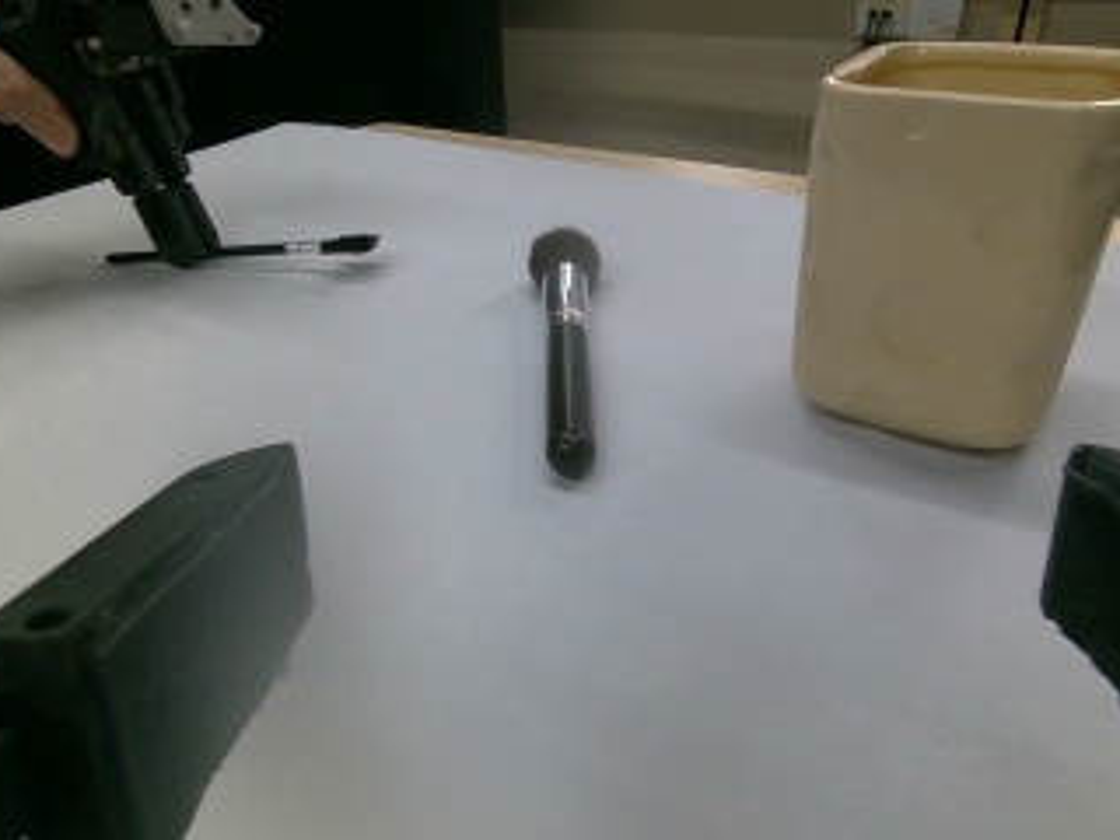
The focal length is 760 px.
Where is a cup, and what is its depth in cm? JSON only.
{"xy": [978, 134], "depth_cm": 19.1}
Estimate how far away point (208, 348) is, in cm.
33.3
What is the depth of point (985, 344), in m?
0.22
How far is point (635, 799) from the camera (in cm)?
15.8
